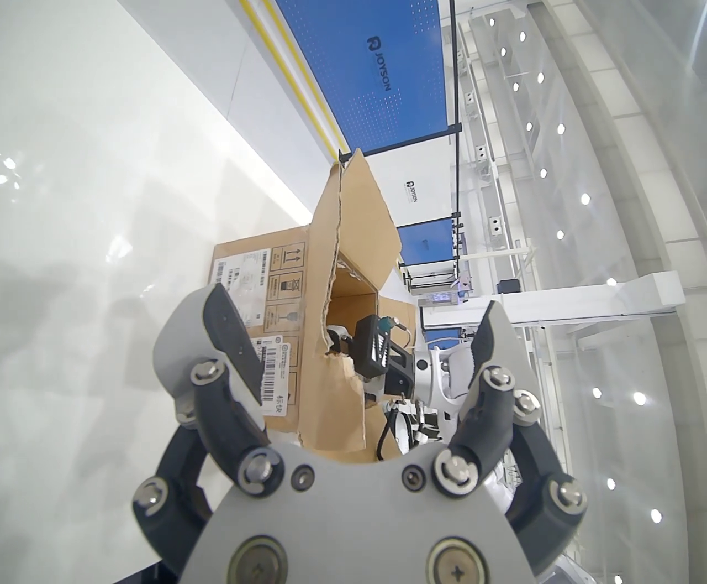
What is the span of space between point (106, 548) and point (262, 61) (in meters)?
2.126

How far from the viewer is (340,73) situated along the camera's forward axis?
1888mm

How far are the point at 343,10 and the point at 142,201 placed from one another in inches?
80.52

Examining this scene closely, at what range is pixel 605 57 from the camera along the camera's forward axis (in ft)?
19.079

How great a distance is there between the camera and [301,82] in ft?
6.257

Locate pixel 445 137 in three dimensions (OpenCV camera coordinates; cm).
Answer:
(75.9, -139.8, 236.1)

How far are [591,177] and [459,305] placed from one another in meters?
4.720

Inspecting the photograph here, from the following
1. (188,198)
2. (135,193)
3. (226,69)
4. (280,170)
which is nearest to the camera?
(135,193)

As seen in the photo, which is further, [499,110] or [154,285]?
[499,110]

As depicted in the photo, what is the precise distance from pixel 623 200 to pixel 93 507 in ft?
29.780

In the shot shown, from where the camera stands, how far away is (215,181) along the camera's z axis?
0.392 m

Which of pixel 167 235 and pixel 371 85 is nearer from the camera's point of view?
pixel 167 235

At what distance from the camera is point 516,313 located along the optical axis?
251.64 inches

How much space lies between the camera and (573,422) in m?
6.591

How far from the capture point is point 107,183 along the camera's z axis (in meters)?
0.257

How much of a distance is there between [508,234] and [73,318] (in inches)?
348.63

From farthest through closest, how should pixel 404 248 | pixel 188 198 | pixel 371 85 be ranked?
pixel 404 248 → pixel 371 85 → pixel 188 198

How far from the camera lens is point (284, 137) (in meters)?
1.717

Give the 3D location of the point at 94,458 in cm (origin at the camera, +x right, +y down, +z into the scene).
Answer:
(-24.7, 15.3, 22.2)

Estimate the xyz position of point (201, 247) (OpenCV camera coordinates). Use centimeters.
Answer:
(-22.3, -6.2, 36.0)

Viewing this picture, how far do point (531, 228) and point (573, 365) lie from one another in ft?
13.018

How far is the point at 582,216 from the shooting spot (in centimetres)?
675.1

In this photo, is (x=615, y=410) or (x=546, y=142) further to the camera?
(x=546, y=142)
